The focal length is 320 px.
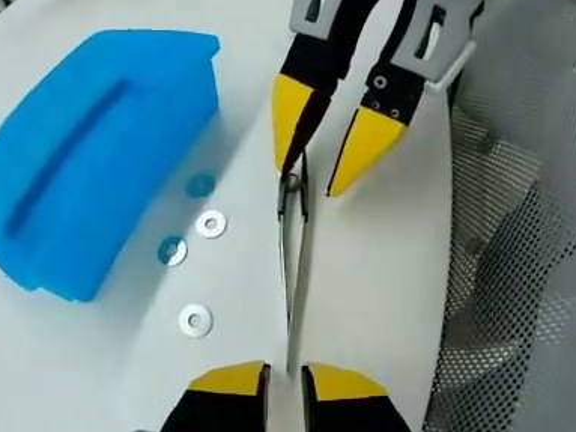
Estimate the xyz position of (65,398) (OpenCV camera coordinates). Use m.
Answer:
(-0.116, 0.096, 0.114)

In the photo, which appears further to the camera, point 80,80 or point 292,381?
point 80,80

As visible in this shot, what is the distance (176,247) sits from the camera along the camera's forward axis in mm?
156

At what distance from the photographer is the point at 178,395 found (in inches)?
4.79

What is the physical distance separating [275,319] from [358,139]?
89mm

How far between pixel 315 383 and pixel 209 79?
0.565ft

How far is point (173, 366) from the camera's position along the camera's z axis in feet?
0.42

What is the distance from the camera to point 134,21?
290mm

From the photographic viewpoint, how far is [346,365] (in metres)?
0.13

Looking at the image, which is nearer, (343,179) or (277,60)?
(343,179)

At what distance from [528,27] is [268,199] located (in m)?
0.25

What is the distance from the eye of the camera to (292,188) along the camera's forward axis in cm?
17.2

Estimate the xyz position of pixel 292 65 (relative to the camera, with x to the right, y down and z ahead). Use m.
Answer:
(0.002, -0.069, 0.134)

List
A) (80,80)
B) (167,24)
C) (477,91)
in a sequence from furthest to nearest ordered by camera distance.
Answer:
(167,24), (477,91), (80,80)

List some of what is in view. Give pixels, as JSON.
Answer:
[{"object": "white mesh", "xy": [575, 270]}]

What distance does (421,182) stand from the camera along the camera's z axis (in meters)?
0.18

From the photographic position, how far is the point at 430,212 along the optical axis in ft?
0.54

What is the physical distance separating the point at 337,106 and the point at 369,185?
0.221 ft
